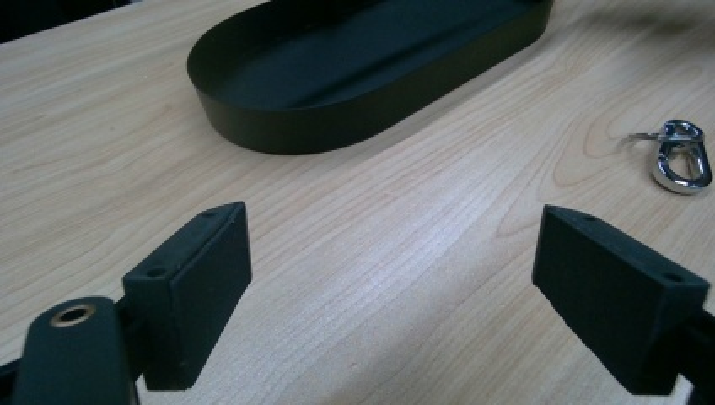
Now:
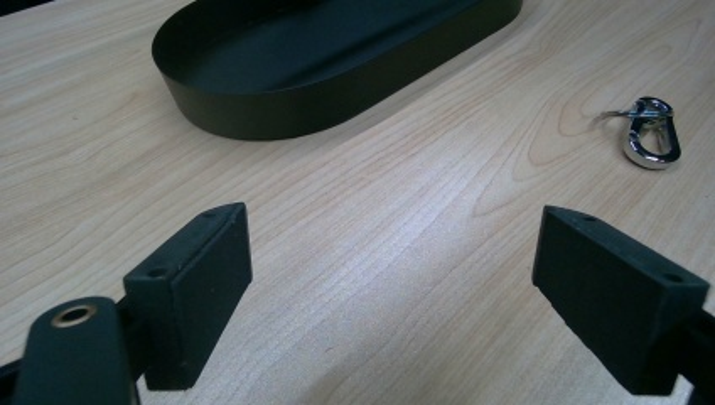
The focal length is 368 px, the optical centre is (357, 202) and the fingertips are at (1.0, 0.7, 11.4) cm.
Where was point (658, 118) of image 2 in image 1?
[688, 142]
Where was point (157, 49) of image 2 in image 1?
[191, 63]
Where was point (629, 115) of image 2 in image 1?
[658, 138]
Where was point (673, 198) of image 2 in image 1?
[704, 224]
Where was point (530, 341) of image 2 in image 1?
[555, 365]
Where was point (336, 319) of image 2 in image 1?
[360, 335]
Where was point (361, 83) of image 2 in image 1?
[387, 101]
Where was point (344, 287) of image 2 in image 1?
[369, 303]
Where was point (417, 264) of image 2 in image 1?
[440, 282]
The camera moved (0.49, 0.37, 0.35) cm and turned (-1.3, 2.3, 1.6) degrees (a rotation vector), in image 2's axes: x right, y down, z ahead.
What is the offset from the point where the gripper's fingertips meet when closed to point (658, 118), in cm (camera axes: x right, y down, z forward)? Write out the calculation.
In image 1: (688, 142)
Lens distortion: small
Corrected for the turn = (688, 142) rotated by (1.3, -2.3, -1.6) degrees = (662, 127)
Disparity in y = 127 - 118 = 9 px, too small to triangulate
Depth by eye ≈ 18.1 cm
Right of the camera ≈ 15.0 cm
Down from the camera ≈ -4.2 cm
Offset = (right, down, depth) - fingertips = (15.0, -4.2, 18.1) - (1.0, 0.7, 11.4) = (14.0, -4.9, 6.7) cm
Between the fingers? no
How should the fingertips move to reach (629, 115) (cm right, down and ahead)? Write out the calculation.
In image 1: (658, 138)
Lens distortion: small
Corrected for the turn = (658, 138) rotated by (1.3, -2.3, -1.6) degrees = (633, 124)
Disparity in y = 124 - 115 = 9 px, too small to triangulate
Depth by eye ≈ 18.6 cm
Right of the camera ≈ 13.9 cm
Down from the camera ≈ -4.5 cm
Offset = (right, down, depth) - fingertips = (13.9, -4.5, 18.6) - (1.0, 0.7, 11.4) = (12.9, -5.2, 7.2) cm
Between the fingers? no
